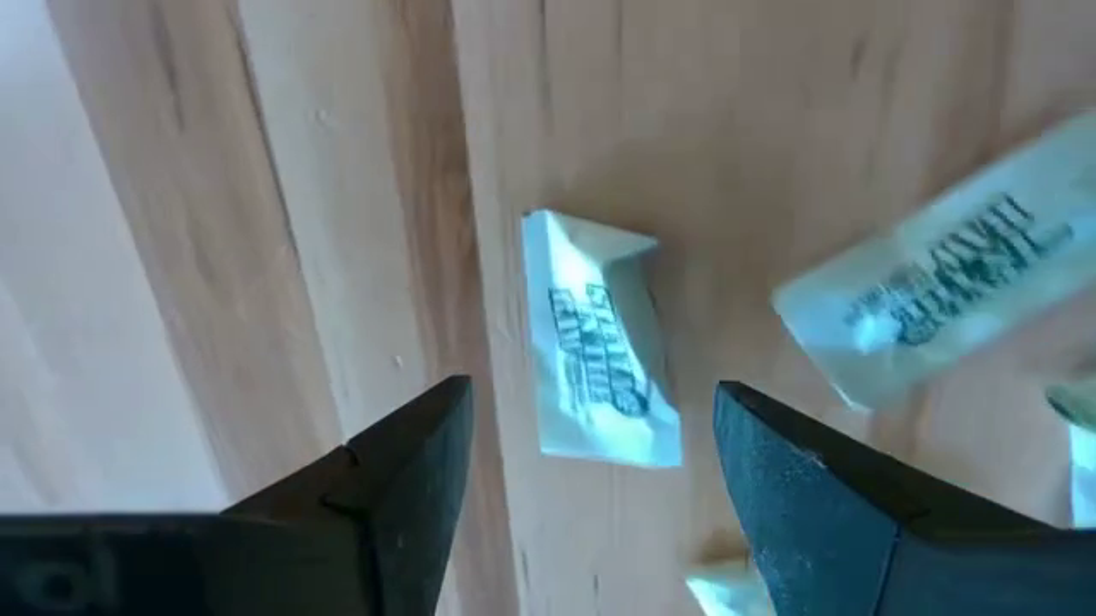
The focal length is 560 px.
Q1. What's the z-distance of the packet at (607, 416) from the camera in millimetres?
A1. 123

Q2. With the gripper opened to 50 millimetres, will the packet at (607, 416) fit between the fingers?
A2. yes

